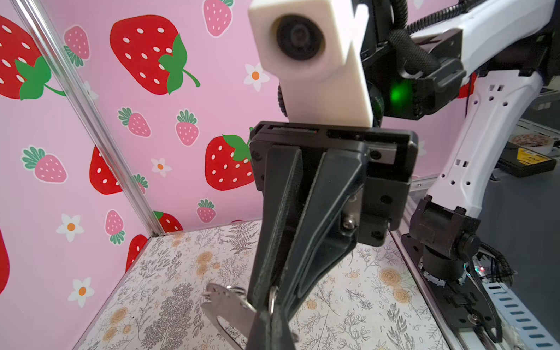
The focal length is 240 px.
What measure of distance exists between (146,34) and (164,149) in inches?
10.93

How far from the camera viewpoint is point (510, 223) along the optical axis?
51.9 centimetres

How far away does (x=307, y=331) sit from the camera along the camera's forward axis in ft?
1.366

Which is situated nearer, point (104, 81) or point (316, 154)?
point (316, 154)

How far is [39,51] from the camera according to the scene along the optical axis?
55.7 cm

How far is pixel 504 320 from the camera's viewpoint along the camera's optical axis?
0.368 metres

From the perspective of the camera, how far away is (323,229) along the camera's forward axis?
0.112 meters

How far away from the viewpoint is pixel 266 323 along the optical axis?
80 mm

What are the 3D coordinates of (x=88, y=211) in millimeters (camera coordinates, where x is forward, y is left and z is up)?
(608, 512, -90)

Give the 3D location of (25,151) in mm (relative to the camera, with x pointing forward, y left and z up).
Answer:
(494, 553, 49)

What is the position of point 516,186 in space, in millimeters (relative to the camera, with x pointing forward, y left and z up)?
(601, -575, -27)

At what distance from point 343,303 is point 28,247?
0.649m

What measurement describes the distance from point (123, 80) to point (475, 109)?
2.488 feet

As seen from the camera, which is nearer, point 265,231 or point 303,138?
point 265,231

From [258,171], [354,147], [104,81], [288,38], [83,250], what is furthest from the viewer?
[104,81]

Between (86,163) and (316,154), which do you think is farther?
(86,163)

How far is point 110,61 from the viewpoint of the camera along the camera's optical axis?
595mm

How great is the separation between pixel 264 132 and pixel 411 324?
41.8 cm

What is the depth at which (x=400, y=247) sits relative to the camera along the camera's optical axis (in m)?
0.522

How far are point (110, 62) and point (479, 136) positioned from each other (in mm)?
790

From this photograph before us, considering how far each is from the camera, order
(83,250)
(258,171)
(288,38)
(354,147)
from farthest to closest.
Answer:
1. (83,250)
2. (258,171)
3. (354,147)
4. (288,38)

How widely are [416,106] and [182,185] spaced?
0.701m

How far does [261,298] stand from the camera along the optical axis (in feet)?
0.331
